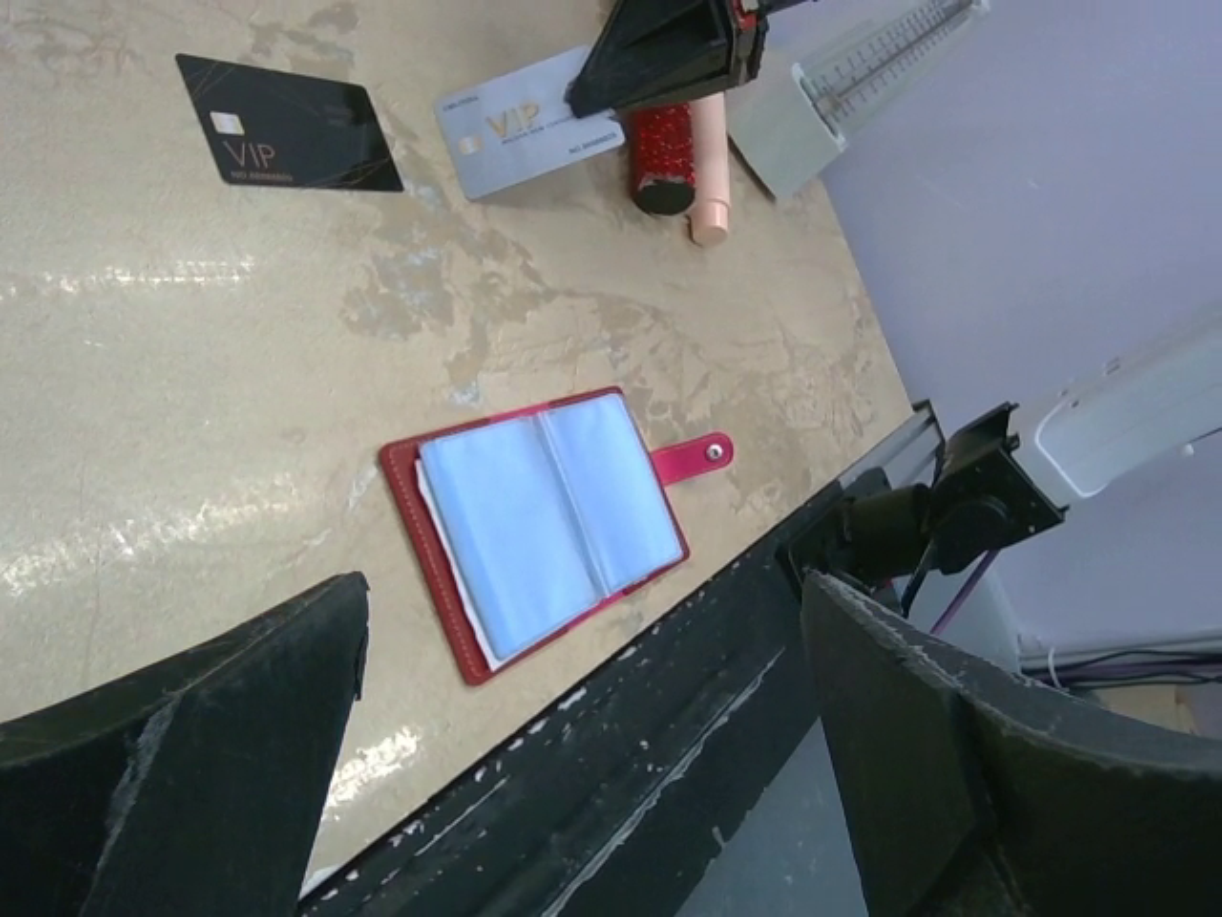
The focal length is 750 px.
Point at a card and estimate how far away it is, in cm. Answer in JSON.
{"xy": [510, 132], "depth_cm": 37.2}
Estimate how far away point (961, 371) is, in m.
0.759
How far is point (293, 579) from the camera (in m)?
0.258
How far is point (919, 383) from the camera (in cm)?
78.4
